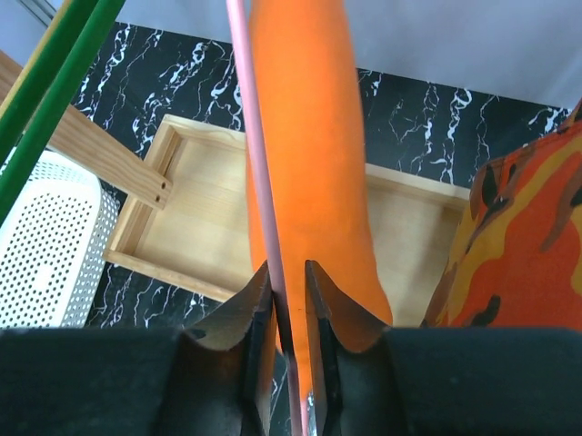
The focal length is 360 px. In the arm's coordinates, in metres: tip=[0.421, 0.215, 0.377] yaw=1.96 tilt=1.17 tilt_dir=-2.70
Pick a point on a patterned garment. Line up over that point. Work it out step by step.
Patterned garment: pixel (512, 272)
Where the gripper would land: (327, 311)
Gap right in the picture: about 0.132 m
Gap up in the picture: about 0.010 m
Picture right, in the arm's axes = (cos(yaw), sin(yaw)) = (cos(1.96), sin(1.96)) = (-0.379, 0.925)
Picture up, in the arm's axes = (-sin(yaw), cos(yaw)) = (-0.925, -0.379)
Move = gap right * picture right + gap up * picture up = 0.132 * (-0.379, 0.925) + 0.010 * (-0.925, -0.379) = (-0.059, 0.118) m
New position = tip + move = (0.421, 0.215) + (-0.059, 0.118) = (0.362, 0.333) m
Distance to move = sqrt((-0.059)^2 + 0.118^2) = 0.132 m
Lined up before the move (within 0.02 m)? 0.132 >= 0.02, so no
